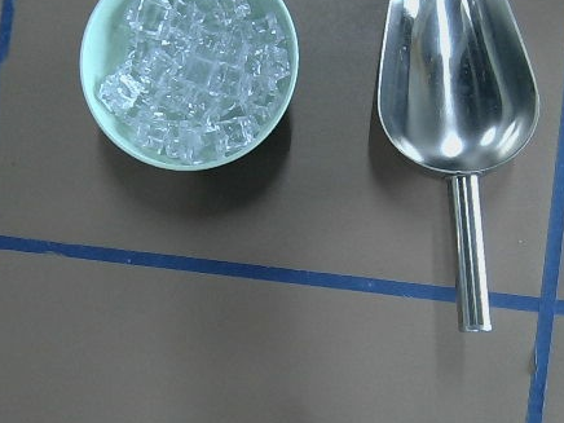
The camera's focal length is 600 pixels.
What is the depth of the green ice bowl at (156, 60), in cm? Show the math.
True size ≈ 13.4 cm
Edges: (80, 60), (298, 60)
Apparent size = 298 - 80 = 218 px
Depth = focal length × true size / apparent size = 600 × 13.4 / 218 = 36.9 cm
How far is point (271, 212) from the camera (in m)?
0.415
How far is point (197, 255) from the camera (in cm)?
41.8
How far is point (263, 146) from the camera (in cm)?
41.7
